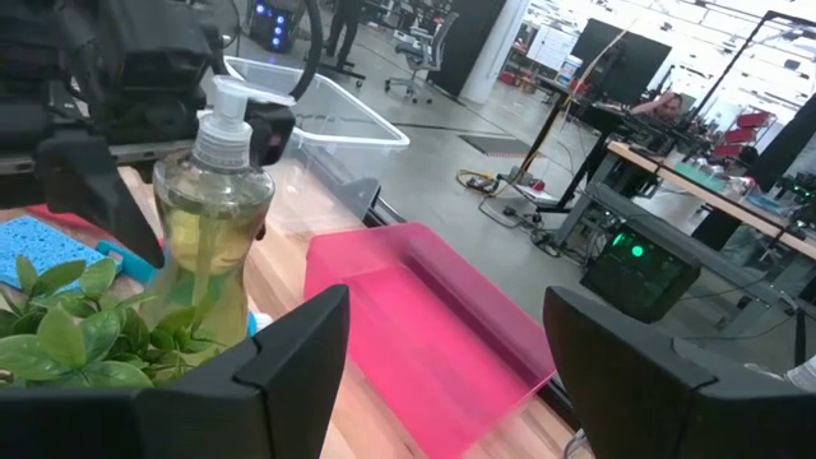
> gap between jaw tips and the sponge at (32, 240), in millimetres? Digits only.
439
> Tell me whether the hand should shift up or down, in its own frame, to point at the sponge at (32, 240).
down
